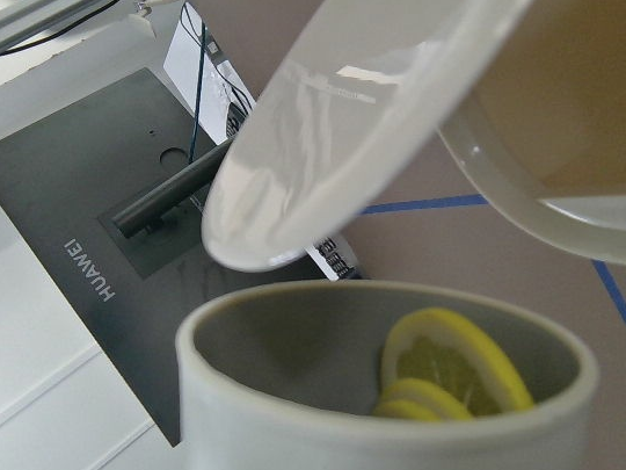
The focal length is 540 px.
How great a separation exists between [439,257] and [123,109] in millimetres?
590

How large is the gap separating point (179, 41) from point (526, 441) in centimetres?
116.4

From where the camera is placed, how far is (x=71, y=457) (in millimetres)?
2370

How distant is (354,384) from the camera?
0.503ft

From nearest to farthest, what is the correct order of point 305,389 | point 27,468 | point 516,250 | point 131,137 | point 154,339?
point 305,389, point 516,250, point 154,339, point 131,137, point 27,468

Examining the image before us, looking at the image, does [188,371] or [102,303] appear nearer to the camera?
[188,371]

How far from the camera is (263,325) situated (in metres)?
0.146

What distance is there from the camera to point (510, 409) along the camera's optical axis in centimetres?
10.9

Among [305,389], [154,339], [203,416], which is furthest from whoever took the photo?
[154,339]

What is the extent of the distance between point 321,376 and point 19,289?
2530mm

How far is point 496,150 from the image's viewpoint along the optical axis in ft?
0.644

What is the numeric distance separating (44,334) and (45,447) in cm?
49.0

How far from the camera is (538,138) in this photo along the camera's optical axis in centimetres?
20.2

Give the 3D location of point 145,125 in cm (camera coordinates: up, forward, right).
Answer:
(17.7, 87.0, -27.2)

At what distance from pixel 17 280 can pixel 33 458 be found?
2.552 feet

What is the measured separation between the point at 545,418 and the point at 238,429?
5.2 cm

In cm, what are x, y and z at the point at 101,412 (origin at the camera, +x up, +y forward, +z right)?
(-80.2, 242.1, -95.6)

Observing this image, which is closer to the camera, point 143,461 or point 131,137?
point 131,137

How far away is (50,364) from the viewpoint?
235.9cm

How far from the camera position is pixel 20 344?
2.322 meters

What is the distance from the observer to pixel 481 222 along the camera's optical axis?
46.3cm

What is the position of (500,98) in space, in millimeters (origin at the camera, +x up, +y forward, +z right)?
(52, 202, 71)

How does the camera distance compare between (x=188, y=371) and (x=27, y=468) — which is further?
(x=27, y=468)
